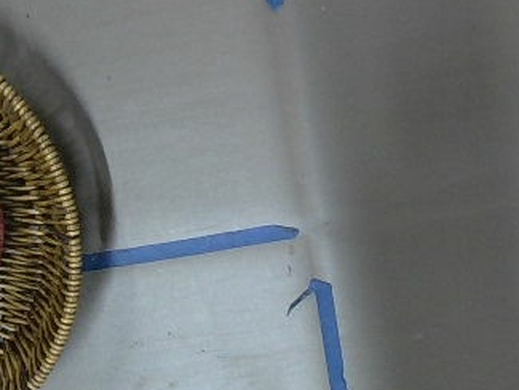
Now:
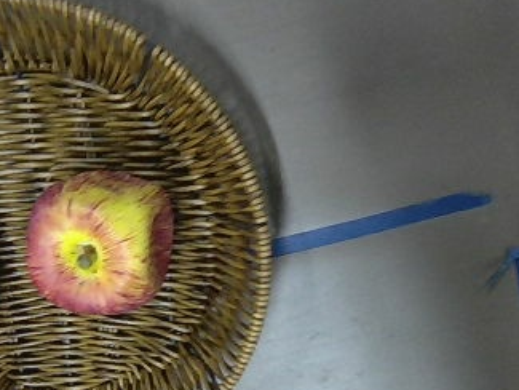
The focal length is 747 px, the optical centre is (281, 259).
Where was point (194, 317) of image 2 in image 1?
[20, 317]
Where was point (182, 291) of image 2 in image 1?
[13, 293]
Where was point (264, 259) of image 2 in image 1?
[73, 270]
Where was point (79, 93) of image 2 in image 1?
out of view
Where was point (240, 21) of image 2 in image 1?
[80, 51]
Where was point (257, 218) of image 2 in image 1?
[71, 231]
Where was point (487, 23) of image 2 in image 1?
[299, 76]
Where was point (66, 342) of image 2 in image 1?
out of view
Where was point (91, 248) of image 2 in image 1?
out of view
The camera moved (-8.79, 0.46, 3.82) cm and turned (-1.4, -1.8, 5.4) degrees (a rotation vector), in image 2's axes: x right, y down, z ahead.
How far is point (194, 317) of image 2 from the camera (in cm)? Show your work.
In image 1: (20, 317)
Lens distortion: small
Corrected for the turn = (20, 317) rotated by (1.4, 1.8, -5.4) degrees = (52, 321)
Disparity in x = 52 - 194 = -142 px
Pixels from centre = 52 - 281 = -229 px
Depth = (focal length · move right - pixels from centre · move ahead) / disparity = (747 · (-8.79) - (-229) · 3.82) / (-142) = (-6566.13 - (-874.78)) / (-142) = -5691.35 / (-142) = 40.1 cm
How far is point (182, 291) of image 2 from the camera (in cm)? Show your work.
In image 1: (13, 293)
Lens distortion: small
Corrected for the turn = (13, 293) rotated by (1.4, 1.8, -5.4) degrees = (43, 298)
Disparity in x = 43 - 182 = -139 px
Pixels from centre = 43 - 281 = -238 px
Depth = (focal length · move right - pixels from centre · move ahead) / disparity = (747 · (-8.79) - (-238) · 3.82) / (-139) = (-6566.13 - (-909.16)) / (-139) = -5656.97 / (-139) = 40.7 cm
